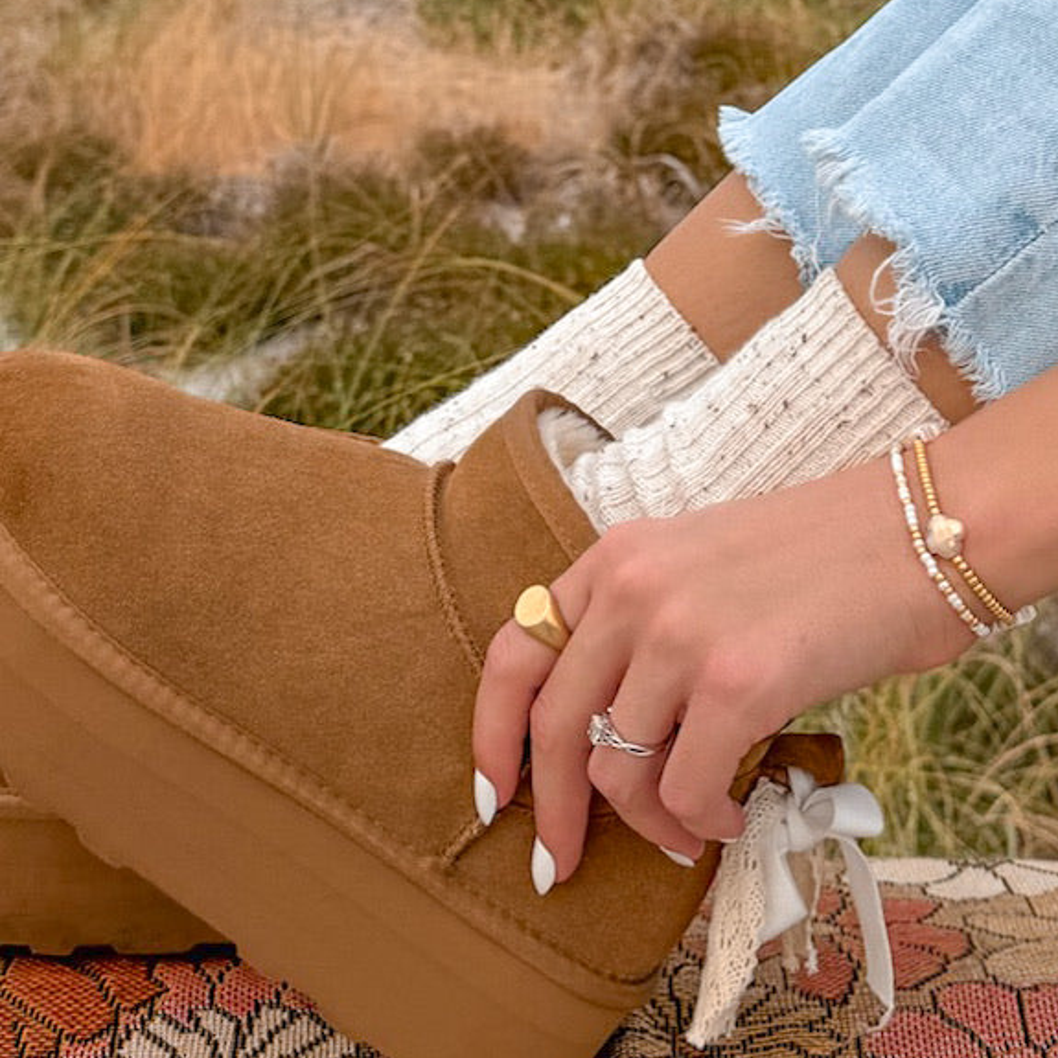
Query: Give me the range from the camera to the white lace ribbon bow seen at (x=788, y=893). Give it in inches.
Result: approximately 34 inches
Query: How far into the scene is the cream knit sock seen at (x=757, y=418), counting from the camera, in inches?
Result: approximately 34 inches
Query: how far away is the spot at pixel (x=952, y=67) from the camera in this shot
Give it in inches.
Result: approximately 32 inches
